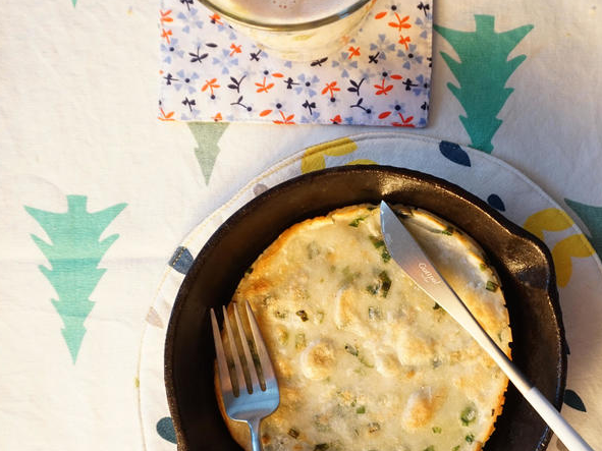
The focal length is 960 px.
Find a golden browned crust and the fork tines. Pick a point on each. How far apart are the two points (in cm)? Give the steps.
Golden browned crust: at (373, 362), depth: about 41.4 cm
Fork tines: at (238, 345), depth: about 41.2 cm
Difference across the image: about 5.8 cm
Depth difference = 41.4 - 41.2 = 0.2 cm
Distance = sqrt(difference across the image^2 + depth difference^2) = sqrt(5.8^2 + 0.2^2) = 5.8 cm
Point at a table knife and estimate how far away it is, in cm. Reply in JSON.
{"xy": [533, 396], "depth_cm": 39.2}
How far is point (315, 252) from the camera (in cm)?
41.4
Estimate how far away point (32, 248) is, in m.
0.454
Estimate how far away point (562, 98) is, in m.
0.455
